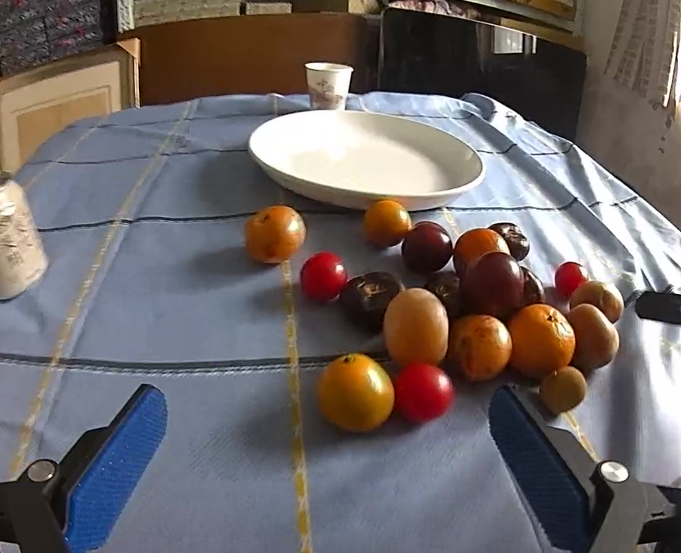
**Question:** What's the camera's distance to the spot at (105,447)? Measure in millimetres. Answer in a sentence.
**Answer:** The camera's distance to the spot at (105,447) comes out to 71 mm.

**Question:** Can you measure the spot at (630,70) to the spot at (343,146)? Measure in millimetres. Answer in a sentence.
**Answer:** The distance of the spot at (630,70) from the spot at (343,146) is about 1522 mm.

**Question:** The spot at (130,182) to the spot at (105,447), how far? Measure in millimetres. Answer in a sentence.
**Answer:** The distance of the spot at (130,182) from the spot at (105,447) is about 399 mm.

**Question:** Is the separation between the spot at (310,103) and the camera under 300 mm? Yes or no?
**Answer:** no

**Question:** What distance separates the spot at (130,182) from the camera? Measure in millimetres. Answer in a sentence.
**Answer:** Along the camera's viewing axis, the spot at (130,182) is 393 mm out.

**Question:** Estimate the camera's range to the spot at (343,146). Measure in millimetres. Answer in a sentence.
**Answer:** Measured from the camera, the spot at (343,146) is 482 mm away.

